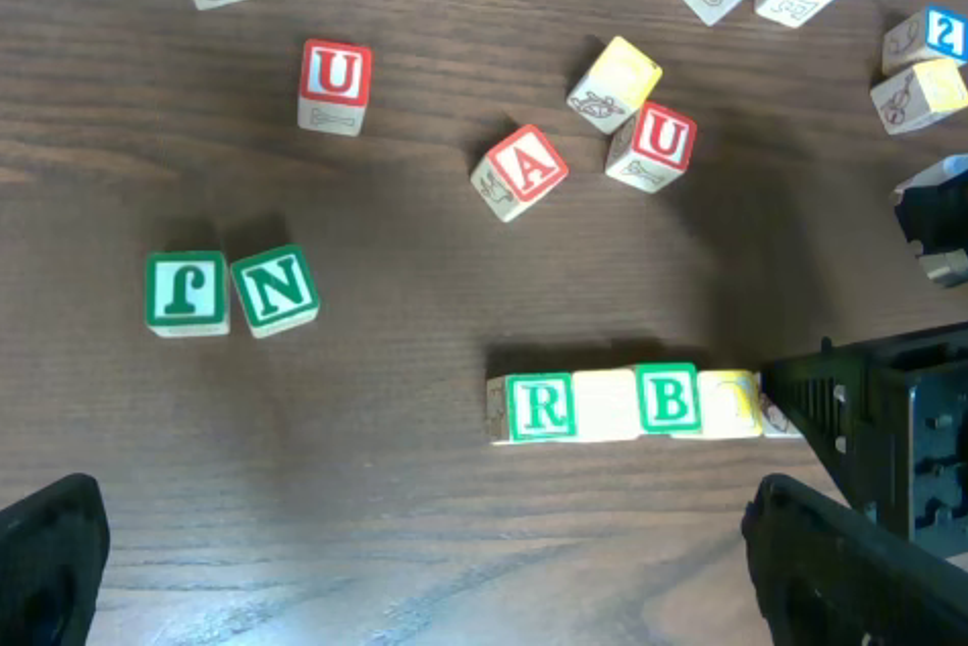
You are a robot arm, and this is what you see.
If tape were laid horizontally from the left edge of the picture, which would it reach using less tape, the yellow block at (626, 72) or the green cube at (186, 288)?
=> the green cube
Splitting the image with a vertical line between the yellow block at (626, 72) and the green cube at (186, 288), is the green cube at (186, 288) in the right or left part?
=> left
